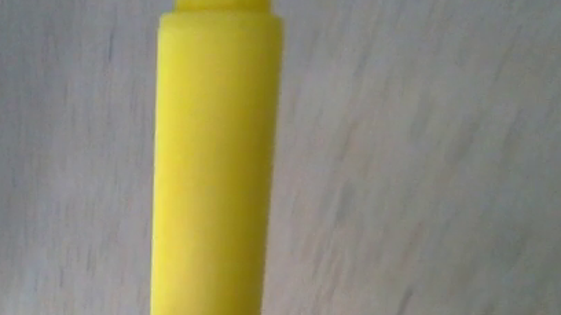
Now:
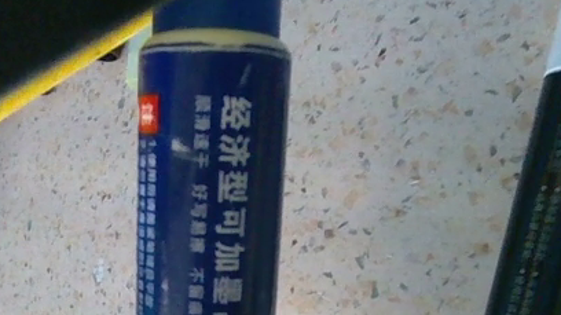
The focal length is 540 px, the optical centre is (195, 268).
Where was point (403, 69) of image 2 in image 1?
out of view
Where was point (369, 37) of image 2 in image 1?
out of view
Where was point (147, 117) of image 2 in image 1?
out of view
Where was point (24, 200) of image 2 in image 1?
[105, 19]
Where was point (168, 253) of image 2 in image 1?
moved
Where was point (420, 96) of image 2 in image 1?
out of view
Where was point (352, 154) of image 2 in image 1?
out of view
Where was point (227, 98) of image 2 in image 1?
out of view
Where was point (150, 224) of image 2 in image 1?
moved
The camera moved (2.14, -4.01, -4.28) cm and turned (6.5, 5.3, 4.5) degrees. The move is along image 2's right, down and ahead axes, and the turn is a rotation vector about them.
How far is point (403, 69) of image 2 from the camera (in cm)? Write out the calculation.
In image 1: out of view, so can't triangulate
Depth ≈ 14.0 cm
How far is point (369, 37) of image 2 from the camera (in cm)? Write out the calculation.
In image 1: out of view, so can't triangulate
Depth ≈ 14.7 cm
